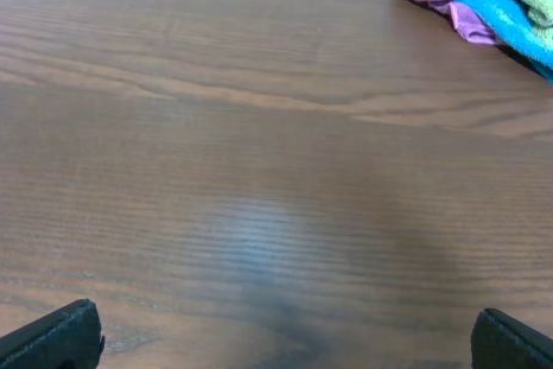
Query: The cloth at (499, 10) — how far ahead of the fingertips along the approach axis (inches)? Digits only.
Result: 13.5
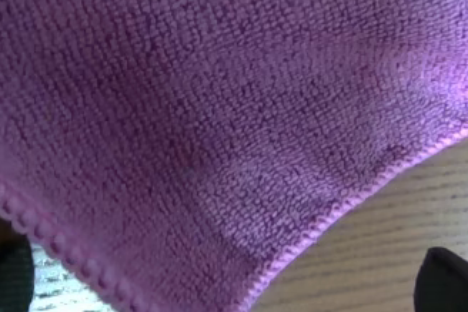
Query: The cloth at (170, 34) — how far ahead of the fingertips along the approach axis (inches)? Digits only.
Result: 0.8
